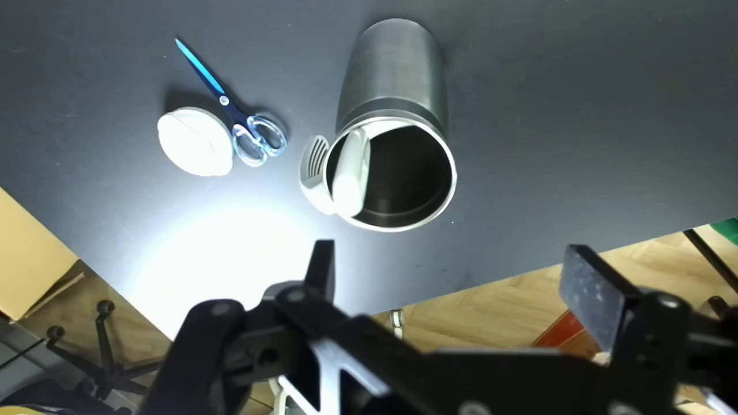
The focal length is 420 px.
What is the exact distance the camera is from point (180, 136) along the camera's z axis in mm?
506

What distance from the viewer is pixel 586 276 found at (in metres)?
0.14

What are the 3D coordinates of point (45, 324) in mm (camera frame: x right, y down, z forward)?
(-1564, 553, 2032)

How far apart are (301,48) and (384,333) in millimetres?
419

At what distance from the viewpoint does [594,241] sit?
57.9cm

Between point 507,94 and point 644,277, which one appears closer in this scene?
point 507,94

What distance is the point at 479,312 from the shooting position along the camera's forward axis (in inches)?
70.04

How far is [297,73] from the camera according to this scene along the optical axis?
0.47m

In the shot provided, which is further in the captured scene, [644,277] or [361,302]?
[644,277]

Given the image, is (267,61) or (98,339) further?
(98,339)

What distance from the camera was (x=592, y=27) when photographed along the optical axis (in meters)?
0.42

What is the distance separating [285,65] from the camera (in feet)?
1.52

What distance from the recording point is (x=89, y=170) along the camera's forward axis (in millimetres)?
565

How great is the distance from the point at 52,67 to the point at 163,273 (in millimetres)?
324

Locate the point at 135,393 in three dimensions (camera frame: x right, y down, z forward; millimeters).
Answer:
(-1165, 913, 2095)

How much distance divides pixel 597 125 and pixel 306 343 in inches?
19.11

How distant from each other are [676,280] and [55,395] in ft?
8.43
